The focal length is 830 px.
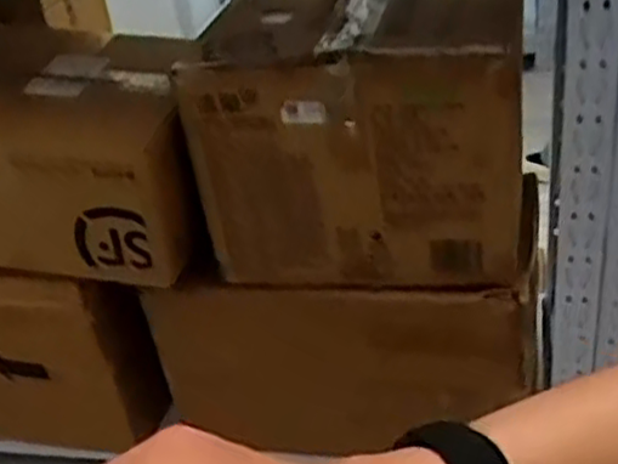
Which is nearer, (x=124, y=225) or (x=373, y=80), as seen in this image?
(x=373, y=80)

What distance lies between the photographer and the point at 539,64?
2.37 meters

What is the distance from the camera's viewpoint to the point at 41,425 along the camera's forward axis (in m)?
1.29

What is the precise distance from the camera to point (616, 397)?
372mm

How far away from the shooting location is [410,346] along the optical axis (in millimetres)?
1042

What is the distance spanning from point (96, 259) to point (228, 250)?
0.545 ft

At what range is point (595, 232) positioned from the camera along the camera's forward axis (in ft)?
3.01

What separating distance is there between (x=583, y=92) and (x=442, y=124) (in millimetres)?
148

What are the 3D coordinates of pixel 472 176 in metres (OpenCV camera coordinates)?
(0.181, -0.061, 0.904)

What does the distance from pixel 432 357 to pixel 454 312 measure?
2.86 inches

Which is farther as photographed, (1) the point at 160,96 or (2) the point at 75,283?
(2) the point at 75,283

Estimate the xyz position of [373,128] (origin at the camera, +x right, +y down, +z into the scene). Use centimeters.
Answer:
(7.2, -11.6, 92.0)

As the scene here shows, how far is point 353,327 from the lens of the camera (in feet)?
3.43

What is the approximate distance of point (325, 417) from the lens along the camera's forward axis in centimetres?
111.0

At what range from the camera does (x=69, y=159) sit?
0.97 meters

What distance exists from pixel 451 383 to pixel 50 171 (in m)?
0.55

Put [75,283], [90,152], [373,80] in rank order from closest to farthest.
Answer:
[373,80] → [90,152] → [75,283]

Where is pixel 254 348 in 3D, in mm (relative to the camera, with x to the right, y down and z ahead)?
(-71, 151, 1079)

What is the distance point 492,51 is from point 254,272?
41.1cm

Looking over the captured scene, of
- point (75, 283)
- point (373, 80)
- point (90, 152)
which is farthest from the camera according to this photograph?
point (75, 283)

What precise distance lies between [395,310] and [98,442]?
0.55 m

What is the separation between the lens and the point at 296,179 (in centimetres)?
96.4
